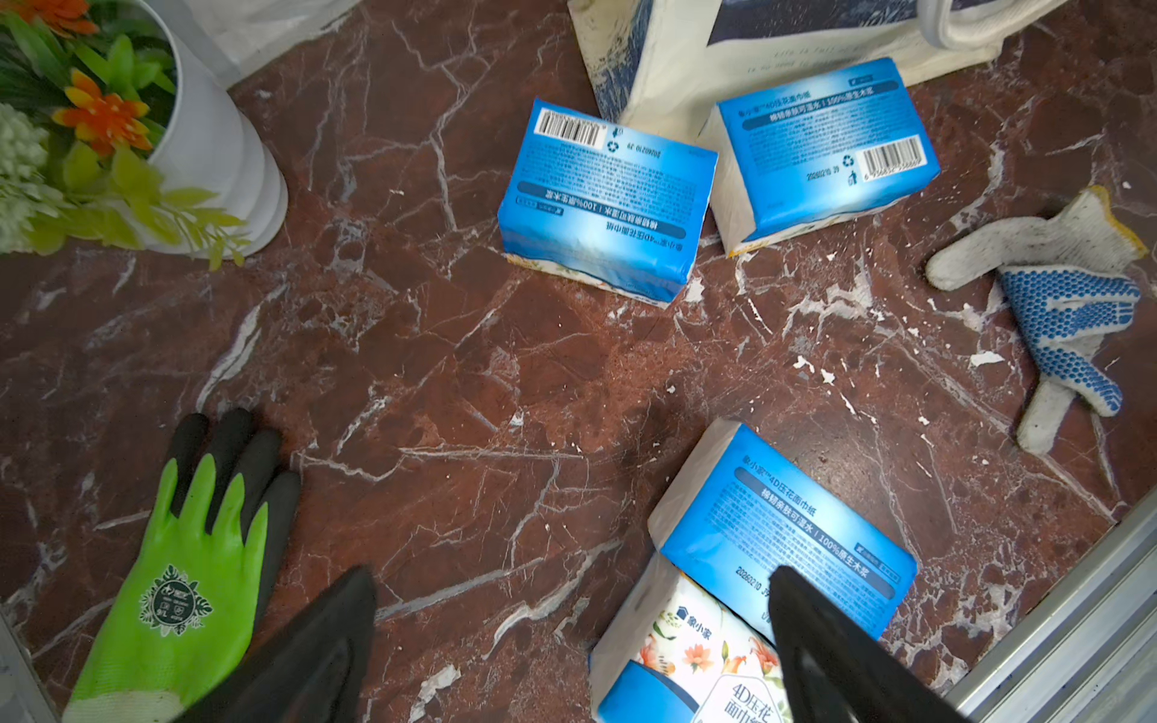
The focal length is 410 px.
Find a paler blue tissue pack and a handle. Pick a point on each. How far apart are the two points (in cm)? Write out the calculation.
Paler blue tissue pack: at (604, 204), depth ≈ 26.2 cm
Handle: at (950, 34), depth ≈ 22.6 cm
Offset across the image ≈ 20.5 cm
Depth offset = 26.2 − 22.6 = 3.6 cm
Straight-line distance = √(offset across the image² + depth offset²) = √(20.5² + 3.6²) = 20.8 cm
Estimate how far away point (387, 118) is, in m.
0.343
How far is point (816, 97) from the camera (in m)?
0.273
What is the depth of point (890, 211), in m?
0.345
